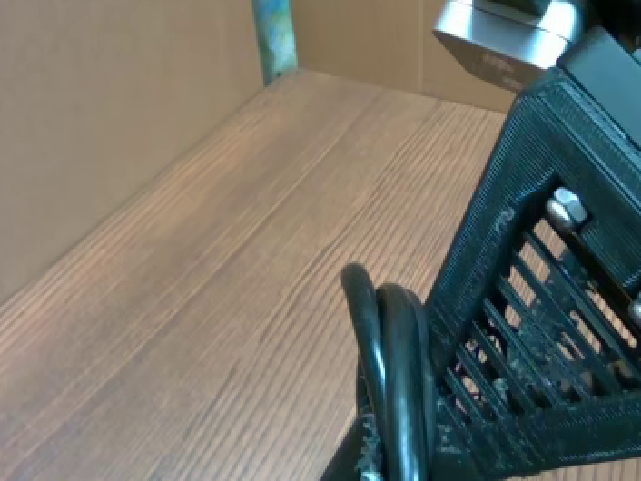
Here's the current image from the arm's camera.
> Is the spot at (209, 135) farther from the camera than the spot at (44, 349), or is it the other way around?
the spot at (209, 135)
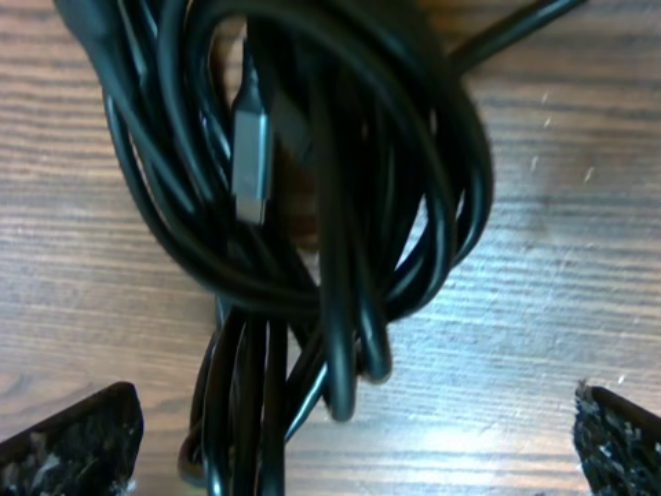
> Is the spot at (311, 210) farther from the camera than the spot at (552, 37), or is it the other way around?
the spot at (311, 210)
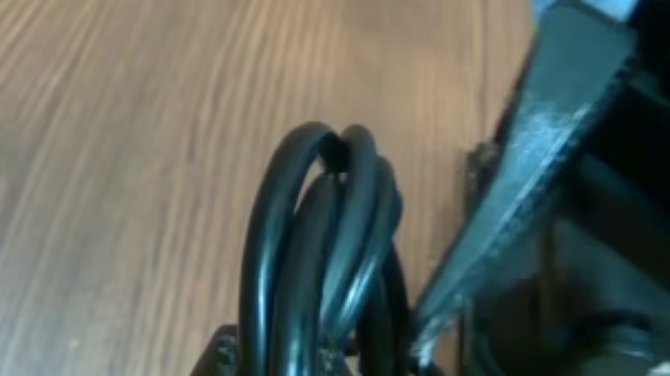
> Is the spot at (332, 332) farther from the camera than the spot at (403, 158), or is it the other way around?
the spot at (403, 158)
